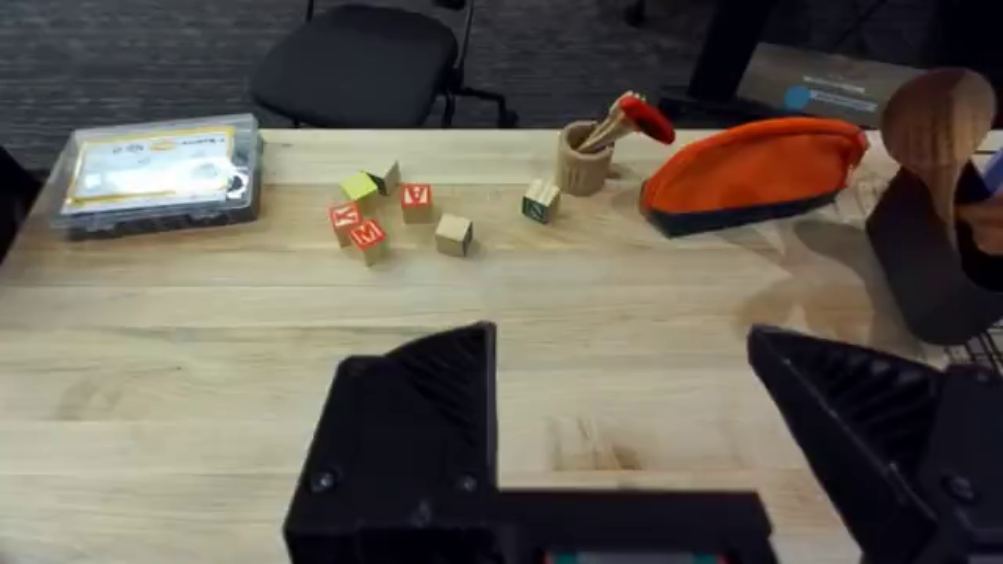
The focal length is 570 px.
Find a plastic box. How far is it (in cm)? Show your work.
Location: (159, 163)
Opposite edges: (57, 186), (260, 166)
Apparent size = √((260 − 57)² + (186 − 166)²) = 204 px
Real size ≈ 22.3 cm
Distance = focal length × real size / apparent size = 570 × 22.3 / 204 = 62.3 cm
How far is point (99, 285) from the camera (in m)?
0.577
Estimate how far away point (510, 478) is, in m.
0.477
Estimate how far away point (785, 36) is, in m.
2.158
